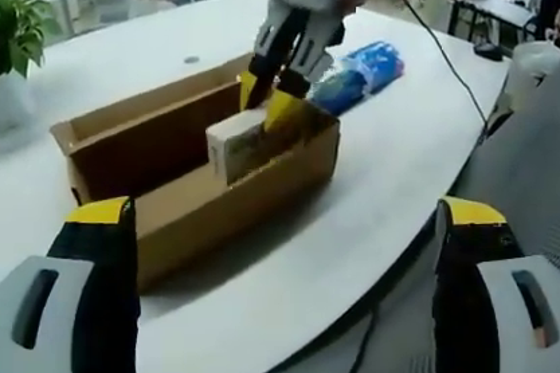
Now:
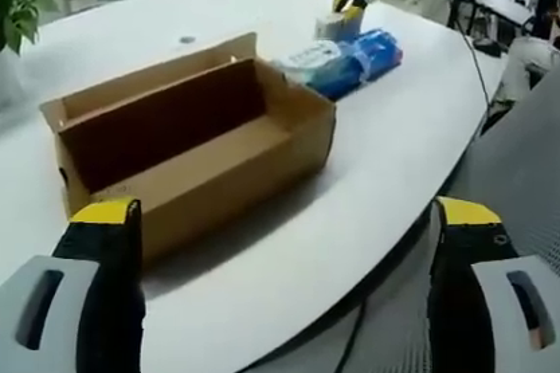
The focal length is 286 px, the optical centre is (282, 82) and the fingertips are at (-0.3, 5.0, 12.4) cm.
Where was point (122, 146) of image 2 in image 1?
[132, 166]
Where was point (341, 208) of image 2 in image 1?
[348, 219]
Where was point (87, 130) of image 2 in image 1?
[97, 151]
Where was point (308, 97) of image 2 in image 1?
[312, 112]
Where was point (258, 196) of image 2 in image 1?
[266, 211]
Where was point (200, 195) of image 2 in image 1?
[209, 211]
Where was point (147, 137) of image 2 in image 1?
[156, 156]
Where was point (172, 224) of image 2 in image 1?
[181, 242]
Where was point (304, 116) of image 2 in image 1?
[308, 131]
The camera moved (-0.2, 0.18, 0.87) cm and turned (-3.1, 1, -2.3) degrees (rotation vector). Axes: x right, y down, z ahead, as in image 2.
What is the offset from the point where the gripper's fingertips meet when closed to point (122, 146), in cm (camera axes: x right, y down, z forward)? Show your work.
In image 1: (132, 166)
Lens distortion: too large to triangulate
Depth ≈ 30.7 cm
Right of the camera ≈ -19.7 cm
Down from the camera ≈ 7.9 cm
From the fingertips = (right, down, depth) − fingertips = (-19.7, 7.9, 30.7) − (-0.3, 5.0, 12.4) = (-19.4, 2.9, 18.3) cm
Between the fingers? no
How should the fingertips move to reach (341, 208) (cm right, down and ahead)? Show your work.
In image 1: (348, 219)
Lens distortion: too large to triangulate
Depth ≈ 29.7 cm
Right of the camera ≈ 6.7 cm
Down from the camera ≈ 14.3 cm
From the fingertips = (right, down, depth) − fingertips = (6.7, 14.3, 29.7) − (-0.3, 5.0, 12.4) = (7.0, 9.3, 17.3) cm
Between the fingers? no
